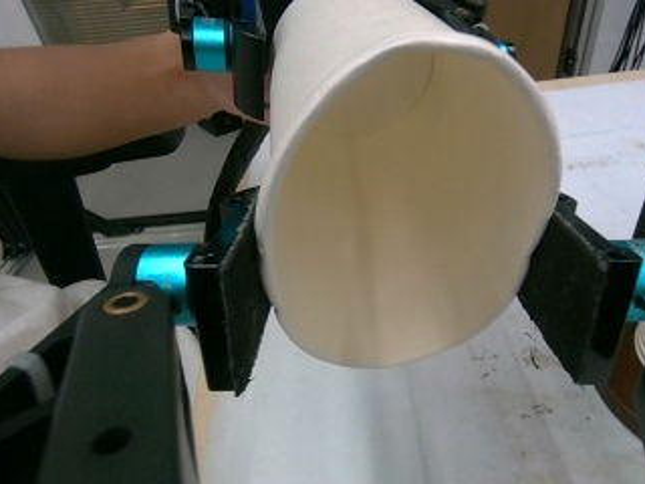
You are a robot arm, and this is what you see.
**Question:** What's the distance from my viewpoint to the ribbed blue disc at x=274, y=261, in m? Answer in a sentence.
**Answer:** I can't tell, because I don't see any ribbed blue disc.

**Question:** Let me know whether the surface at x=514, y=303 is farther from the camera than 0.4 metres. Write 1 for yes and 0 for no.
**Answer:** 0

